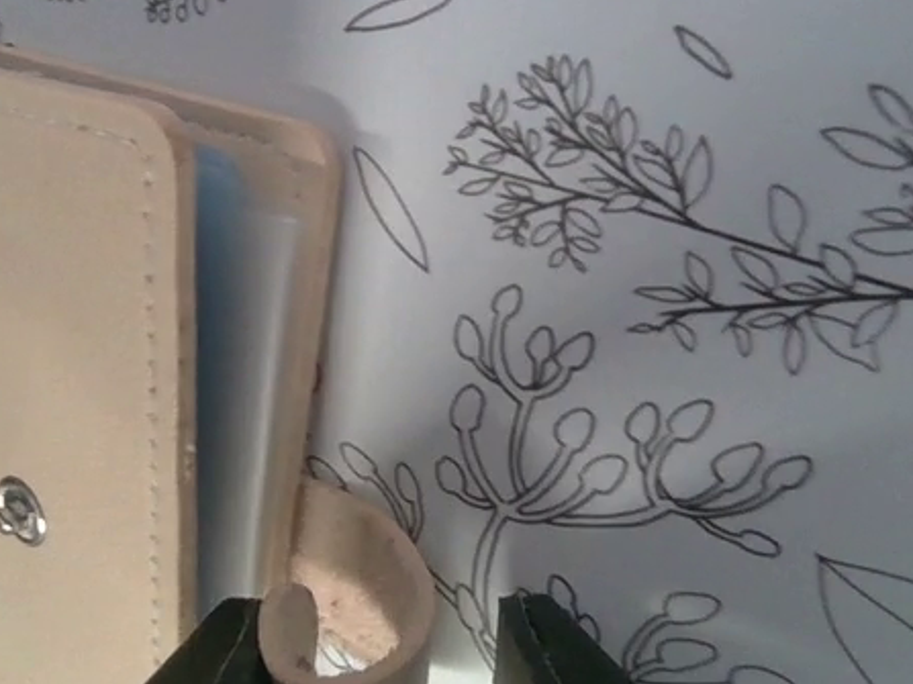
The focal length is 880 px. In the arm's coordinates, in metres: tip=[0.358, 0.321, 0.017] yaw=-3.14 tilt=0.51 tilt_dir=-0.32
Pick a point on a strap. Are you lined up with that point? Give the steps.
Strap: pixel (356, 591)
Spot straight below the gripper: (399, 644)
Gap right in the picture ≈ -0.009 m
Gap up in the picture ≈ 0.001 m
Picture right, in the arm's axes = (cos(yaw), sin(yaw)) = (cos(-3.14), sin(-3.14)) = (-1.000, -0.002)
Picture up, in the arm's axes = (-sin(yaw), cos(yaw)) = (0.002, -1.000)
Move = gap right × picture right + gap up × picture up = -0.009 × (-1.000, -0.002) + 0.001 × (0.002, -1.000) = (0.009, -0.001) m
New position = tip + move = (0.358, 0.321) + (0.009, -0.001) = (0.367, 0.320) m
Length of the move = √(0.009² + (-0.001)²) = 0.009 m
Lined up (within 0.02 m)? 0.009 < 0.02, so yes
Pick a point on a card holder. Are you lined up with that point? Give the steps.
Card holder: pixel (68, 217)
Spot straight below the gripper: (399, 644)
Gap right in the picture ≈ -0.028 m
Gap up in the picture ≈ 0.047 m
Picture right, in the arm's axes = (cos(yaw), sin(yaw)) = (cos(-3.14), sin(-3.14)) = (-1.000, -0.002)
Picture up, in the arm's axes = (-sin(yaw), cos(yaw)) = (0.002, -1.000)
Move = gap right × picture right + gap up × picture up = -0.028 × (-1.000, -0.002) + 0.047 × (0.002, -1.000) = (0.028, -0.047) m
New position = tip + move = (0.358, 0.321) + (0.028, -0.047) = (0.386, 0.274) m
Length of the move = √(0.028² + (-0.047)²) = 0.055 m
Lined up (within 0.02 m)? 0.055 ≥ 0.02, so no
